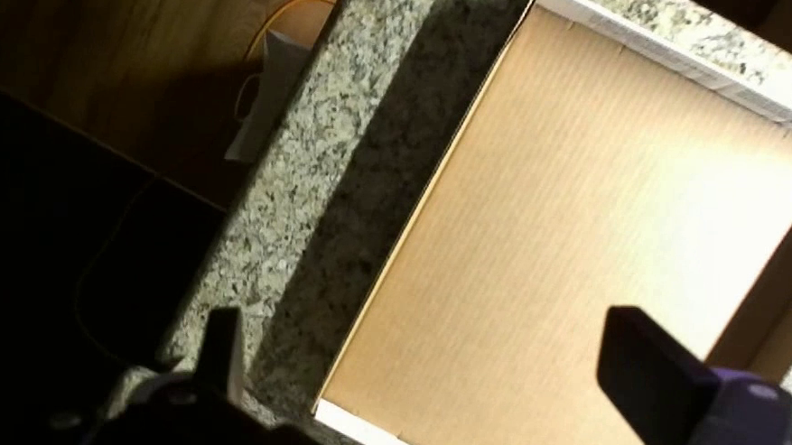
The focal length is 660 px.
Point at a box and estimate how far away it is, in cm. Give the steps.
Position in the image: (642, 189)
Edge pixels: (424, 195), (774, 378)
Size in pixels = sqrt((774 - 424)^2 + (378 - 195)^2) = 395 px
True size ≈ 33.0 cm
Depth = focal length * true size / size in pixels = 660 * 33.0 / 395 = 55.1 cm
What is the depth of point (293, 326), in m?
0.605
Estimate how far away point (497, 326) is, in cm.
58.2
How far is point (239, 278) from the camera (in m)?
0.602
